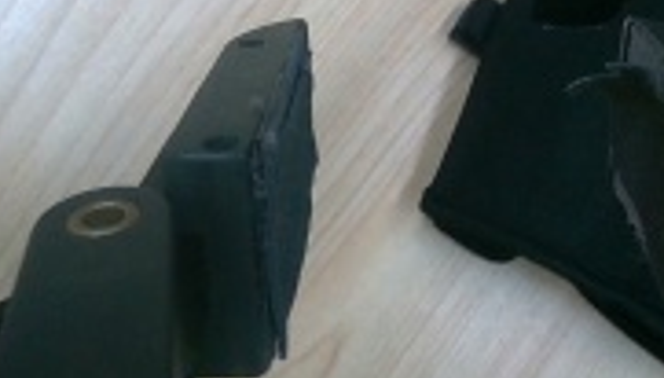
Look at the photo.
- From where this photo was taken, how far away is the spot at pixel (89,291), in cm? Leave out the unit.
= 7
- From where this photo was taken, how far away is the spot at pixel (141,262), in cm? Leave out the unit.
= 7
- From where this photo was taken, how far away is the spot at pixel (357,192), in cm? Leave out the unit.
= 18
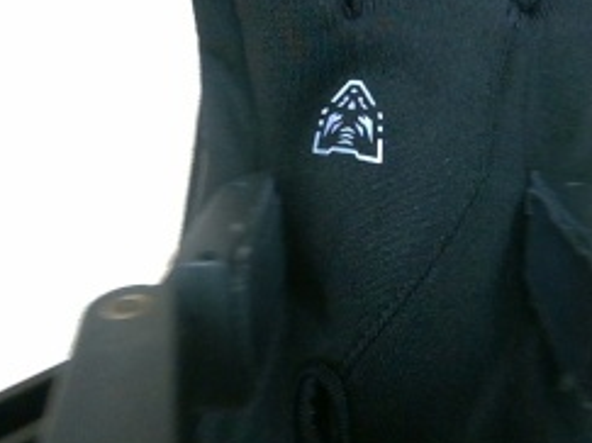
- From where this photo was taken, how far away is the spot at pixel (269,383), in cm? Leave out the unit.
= 10
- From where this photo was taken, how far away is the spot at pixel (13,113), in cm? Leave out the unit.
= 12
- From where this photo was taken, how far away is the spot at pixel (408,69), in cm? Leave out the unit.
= 9
